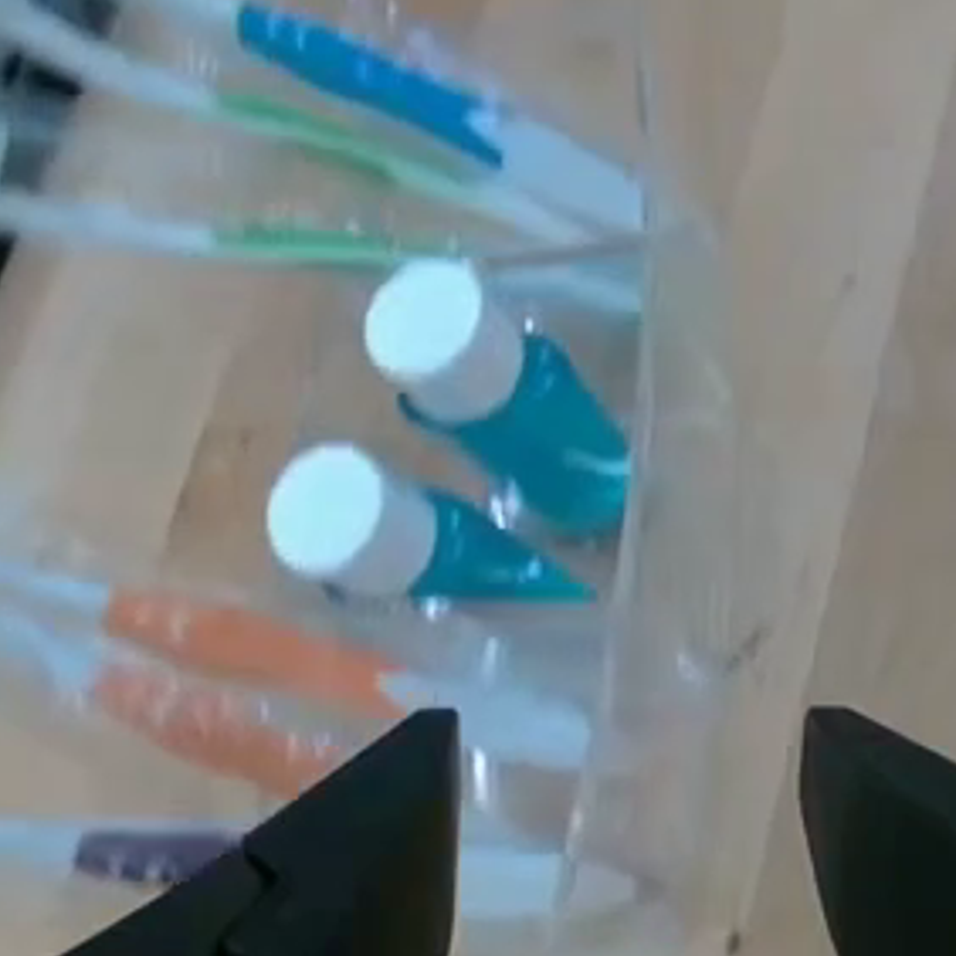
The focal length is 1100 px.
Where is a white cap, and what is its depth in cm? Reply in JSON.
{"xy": [442, 340], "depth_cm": 18.5}
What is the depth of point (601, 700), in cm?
25.4
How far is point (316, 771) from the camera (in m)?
0.190
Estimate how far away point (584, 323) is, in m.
0.285
